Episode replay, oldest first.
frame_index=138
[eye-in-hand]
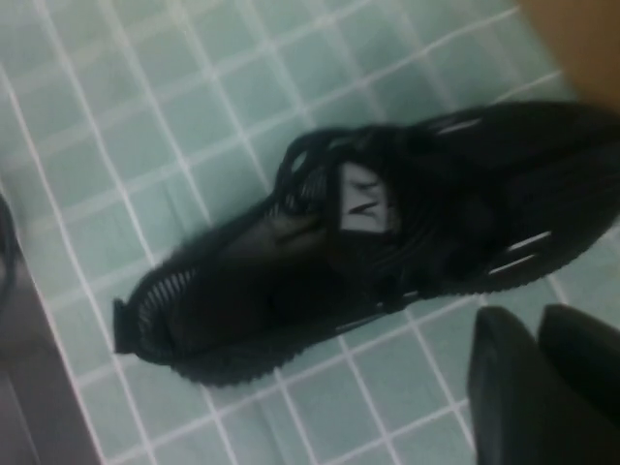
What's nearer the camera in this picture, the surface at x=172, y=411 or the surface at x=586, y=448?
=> The closer one is the surface at x=586, y=448.
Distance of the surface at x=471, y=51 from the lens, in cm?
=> Close to 36.2 cm.
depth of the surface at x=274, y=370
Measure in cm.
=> I'd say 33.1 cm.
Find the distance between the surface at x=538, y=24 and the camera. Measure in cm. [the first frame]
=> Somewhere near 35.3 cm.
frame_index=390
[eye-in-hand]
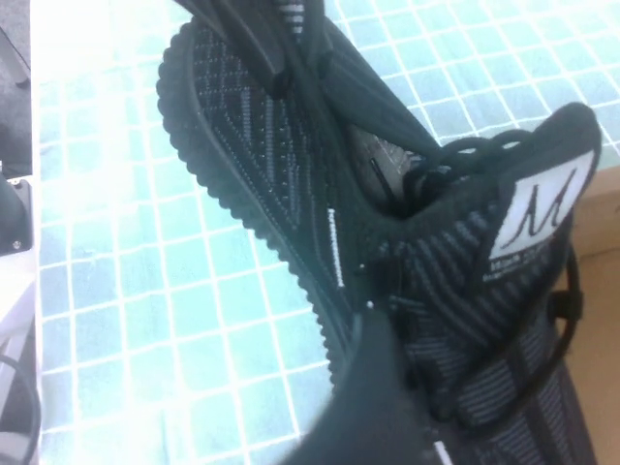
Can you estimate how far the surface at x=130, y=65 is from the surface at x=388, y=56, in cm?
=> Best guess: 29.1 cm.
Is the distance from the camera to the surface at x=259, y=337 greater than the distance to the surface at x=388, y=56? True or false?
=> false
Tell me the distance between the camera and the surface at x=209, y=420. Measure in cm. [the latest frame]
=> Close to 45.6 cm.
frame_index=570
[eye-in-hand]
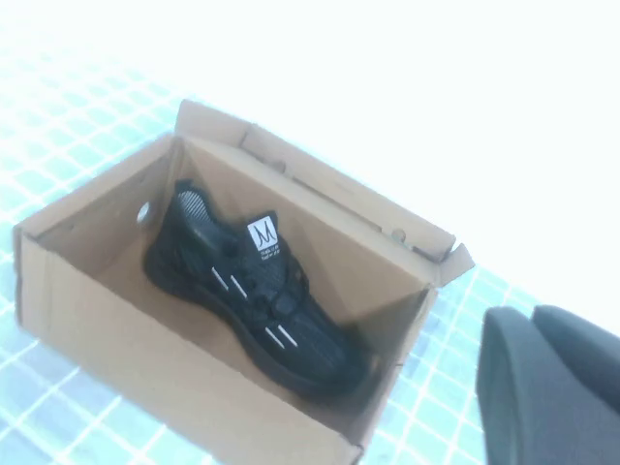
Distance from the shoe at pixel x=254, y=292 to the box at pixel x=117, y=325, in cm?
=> Close to 14.9 cm.
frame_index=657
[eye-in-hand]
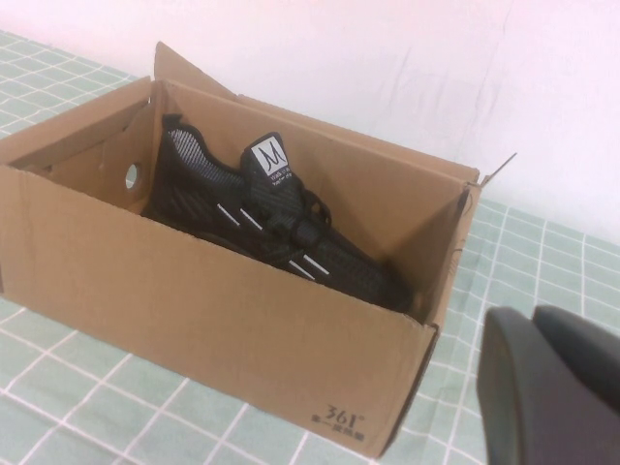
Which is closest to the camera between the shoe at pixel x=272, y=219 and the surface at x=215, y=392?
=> Looks like the surface at x=215, y=392.
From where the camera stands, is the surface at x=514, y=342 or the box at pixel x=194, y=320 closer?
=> The surface at x=514, y=342 is closer to the camera.
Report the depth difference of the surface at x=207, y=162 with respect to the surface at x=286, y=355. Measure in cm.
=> 15.8 cm behind.
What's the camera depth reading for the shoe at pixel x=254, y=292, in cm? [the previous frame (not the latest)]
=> 57.6 cm or so.
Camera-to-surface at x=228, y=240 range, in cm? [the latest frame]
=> 51.8 cm, roughly.
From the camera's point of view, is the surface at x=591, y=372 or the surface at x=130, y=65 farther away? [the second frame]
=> My answer is the surface at x=130, y=65.
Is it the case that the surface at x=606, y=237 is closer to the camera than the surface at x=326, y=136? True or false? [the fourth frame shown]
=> false
